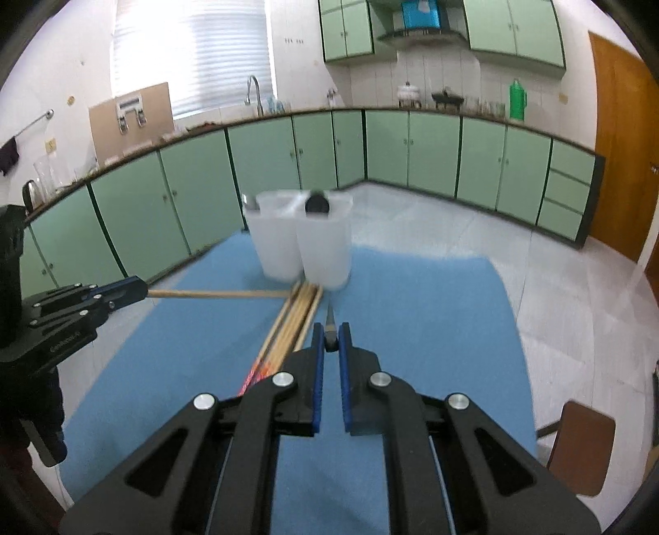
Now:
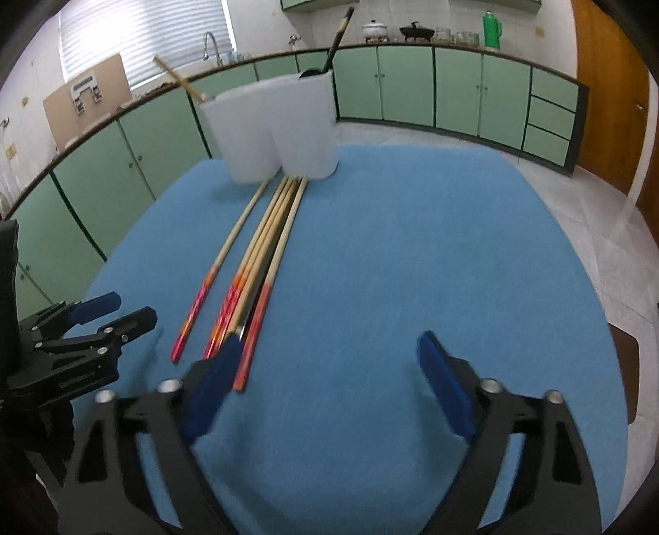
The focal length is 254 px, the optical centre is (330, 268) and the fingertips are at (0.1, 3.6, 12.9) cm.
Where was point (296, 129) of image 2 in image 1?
[319, 252]
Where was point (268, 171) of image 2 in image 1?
[293, 275]
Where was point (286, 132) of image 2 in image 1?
[311, 253]
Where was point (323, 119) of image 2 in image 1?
[339, 248]
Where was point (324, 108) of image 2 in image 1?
[341, 241]
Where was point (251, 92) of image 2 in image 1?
[286, 218]
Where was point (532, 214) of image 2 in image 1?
[496, 335]
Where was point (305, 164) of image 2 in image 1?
[323, 278]
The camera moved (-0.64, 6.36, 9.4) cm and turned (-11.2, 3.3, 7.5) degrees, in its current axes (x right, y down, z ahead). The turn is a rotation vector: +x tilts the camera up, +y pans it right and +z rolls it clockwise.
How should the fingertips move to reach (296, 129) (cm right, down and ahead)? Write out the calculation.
Match in image 1: (319, 252)
Lens distortion: too large to triangulate
Depth ≈ 23.6 cm
Right of the camera ≈ -3.6 cm
Down from the camera ≈ -14.7 cm
From the fingertips = (right, down, depth) − fingertips = (-3.6, -14.7, 23.6) − (0.1, 3.6, 12.9) = (-3.7, -18.3, 10.7) cm
Between the fingers? no
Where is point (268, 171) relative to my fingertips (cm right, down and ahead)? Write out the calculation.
Match in image 1: (293, 275)
Lens distortion: too large to triangulate
Depth ≈ 29.5 cm
Right of the camera ≈ -7.9 cm
Down from the camera ≈ -12.2 cm
From the fingertips = (right, down, depth) − fingertips = (-7.9, -12.2, 29.5) − (0.1, 3.6, 12.9) = (-8.0, -15.8, 16.6) cm
Between the fingers? no
